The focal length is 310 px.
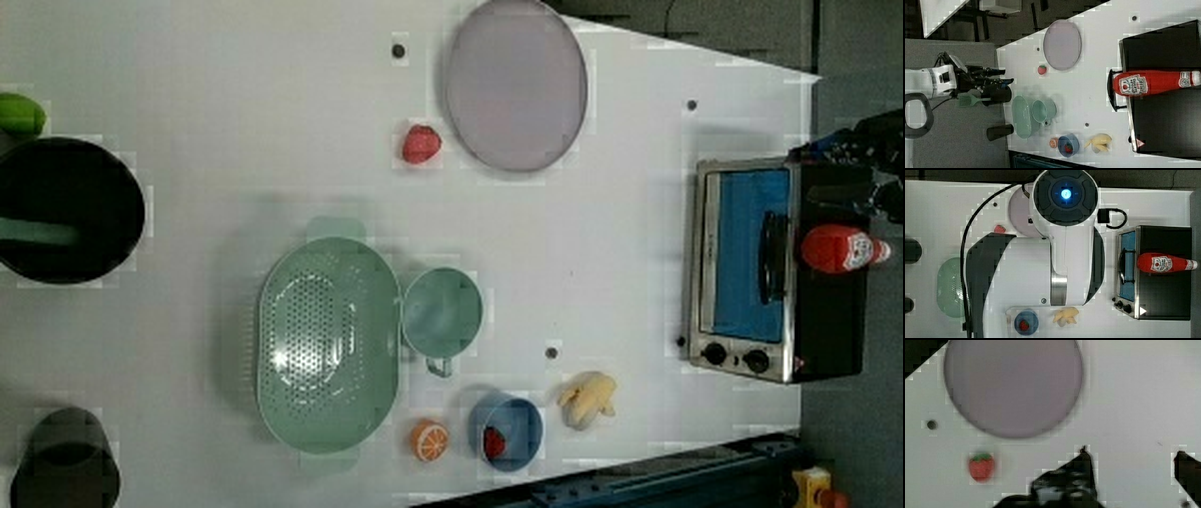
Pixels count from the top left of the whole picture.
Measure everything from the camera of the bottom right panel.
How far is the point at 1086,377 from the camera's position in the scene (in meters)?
0.51

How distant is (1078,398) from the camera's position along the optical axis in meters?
0.51

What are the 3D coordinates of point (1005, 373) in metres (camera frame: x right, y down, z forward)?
(-0.077, -0.081, 0.503)

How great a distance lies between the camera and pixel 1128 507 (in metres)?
0.52

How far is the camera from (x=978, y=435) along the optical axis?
1.710 feet

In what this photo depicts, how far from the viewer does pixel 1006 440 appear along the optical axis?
0.52 metres

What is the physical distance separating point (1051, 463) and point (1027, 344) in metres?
0.20

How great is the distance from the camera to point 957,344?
1.651 ft

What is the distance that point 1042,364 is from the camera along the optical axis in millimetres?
503

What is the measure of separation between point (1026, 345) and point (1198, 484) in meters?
0.40

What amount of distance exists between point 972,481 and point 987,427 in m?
0.09

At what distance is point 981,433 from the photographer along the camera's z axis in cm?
52.1

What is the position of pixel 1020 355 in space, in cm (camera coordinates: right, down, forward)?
(-5.2, -11.0, 50.0)

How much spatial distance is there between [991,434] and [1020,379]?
0.333ft

